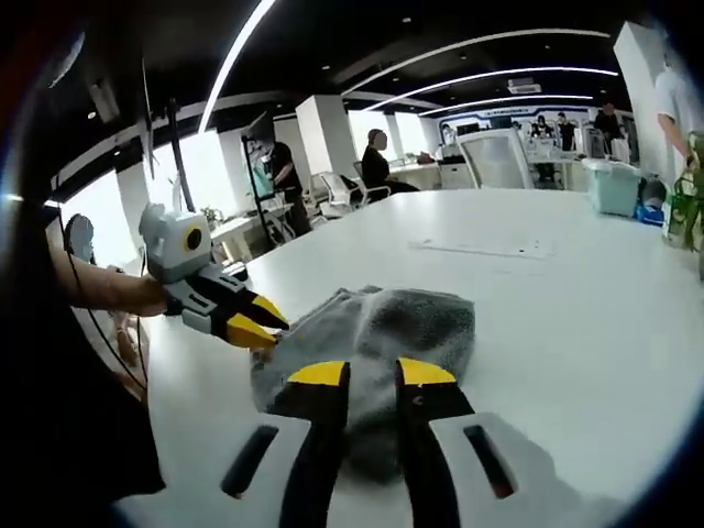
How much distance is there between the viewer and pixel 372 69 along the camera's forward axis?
10.483 feet

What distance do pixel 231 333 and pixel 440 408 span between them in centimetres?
19.6

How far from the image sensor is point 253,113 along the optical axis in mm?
3589

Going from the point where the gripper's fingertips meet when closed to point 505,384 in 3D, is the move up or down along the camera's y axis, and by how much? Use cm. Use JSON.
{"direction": "down", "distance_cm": 5.5}

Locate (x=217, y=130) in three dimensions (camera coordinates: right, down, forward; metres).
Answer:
(-2.882, -2.447, 3.359)

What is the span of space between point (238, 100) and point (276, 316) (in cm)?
427.0

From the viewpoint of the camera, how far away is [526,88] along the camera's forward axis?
11.985 feet

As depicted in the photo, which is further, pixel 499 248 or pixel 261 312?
pixel 499 248

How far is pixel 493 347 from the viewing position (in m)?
0.19

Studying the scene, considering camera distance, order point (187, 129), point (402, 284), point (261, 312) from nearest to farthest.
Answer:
point (261, 312), point (402, 284), point (187, 129)

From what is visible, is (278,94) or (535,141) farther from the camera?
(278,94)

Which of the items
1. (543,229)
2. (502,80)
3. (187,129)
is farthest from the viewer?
(502,80)

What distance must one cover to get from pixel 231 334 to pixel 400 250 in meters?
0.36

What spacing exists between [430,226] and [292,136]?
4772mm

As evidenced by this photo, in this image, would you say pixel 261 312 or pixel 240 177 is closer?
pixel 261 312

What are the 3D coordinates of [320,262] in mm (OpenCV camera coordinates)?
(-101, 14, 521)

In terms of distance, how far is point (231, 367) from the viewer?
24.5cm

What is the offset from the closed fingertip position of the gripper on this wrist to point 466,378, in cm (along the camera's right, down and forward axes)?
(7.9, 5.4, 4.4)

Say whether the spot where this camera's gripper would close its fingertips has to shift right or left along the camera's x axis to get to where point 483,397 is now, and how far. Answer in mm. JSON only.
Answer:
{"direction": "right", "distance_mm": 86}

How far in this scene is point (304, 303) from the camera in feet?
1.21

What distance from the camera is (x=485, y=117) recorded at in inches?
196.97

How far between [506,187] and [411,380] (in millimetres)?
1208

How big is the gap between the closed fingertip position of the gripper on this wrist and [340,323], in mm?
116

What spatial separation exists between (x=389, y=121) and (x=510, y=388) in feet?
21.50

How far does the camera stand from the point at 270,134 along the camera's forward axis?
1.59 m

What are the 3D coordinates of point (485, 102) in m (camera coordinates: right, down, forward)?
(3.355, -4.274, 4.804)

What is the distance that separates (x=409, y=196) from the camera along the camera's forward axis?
102.9 centimetres
